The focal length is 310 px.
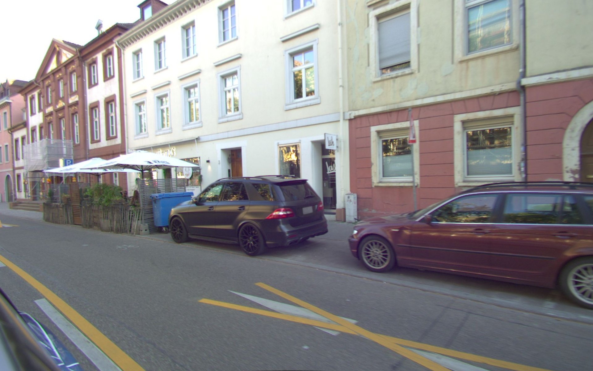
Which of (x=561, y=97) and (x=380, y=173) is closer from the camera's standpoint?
(x=561, y=97)

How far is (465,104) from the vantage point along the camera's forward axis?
8.18 metres

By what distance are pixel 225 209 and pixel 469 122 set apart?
6.83 m

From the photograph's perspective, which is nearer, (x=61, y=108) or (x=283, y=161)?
(x=283, y=161)

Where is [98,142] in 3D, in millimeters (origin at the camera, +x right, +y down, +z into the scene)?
(-13507, -2861, 21513)

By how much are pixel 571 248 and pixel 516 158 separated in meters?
4.86

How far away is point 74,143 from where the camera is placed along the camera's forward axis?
78.4ft

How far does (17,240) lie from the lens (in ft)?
31.7

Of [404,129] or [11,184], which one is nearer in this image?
[404,129]

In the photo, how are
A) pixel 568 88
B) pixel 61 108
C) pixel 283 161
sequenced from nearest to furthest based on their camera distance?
pixel 568 88, pixel 283 161, pixel 61 108

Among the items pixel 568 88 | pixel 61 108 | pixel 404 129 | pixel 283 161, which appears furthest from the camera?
pixel 61 108

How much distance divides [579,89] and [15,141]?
148ft

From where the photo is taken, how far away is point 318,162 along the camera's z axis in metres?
11.7

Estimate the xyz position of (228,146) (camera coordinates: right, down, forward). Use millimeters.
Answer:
(-2842, -1675, 13877)

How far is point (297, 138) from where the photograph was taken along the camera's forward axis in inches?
459

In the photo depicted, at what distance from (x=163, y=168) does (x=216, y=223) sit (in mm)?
8805

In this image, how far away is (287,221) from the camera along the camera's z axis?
6.37m

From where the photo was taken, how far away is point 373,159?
32.4ft

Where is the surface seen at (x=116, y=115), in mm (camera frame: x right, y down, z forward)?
(-11339, -4355, 19969)

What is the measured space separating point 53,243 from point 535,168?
1297 cm

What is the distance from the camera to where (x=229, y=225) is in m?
6.97

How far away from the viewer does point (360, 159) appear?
10.2 m

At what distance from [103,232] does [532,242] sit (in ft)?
41.4
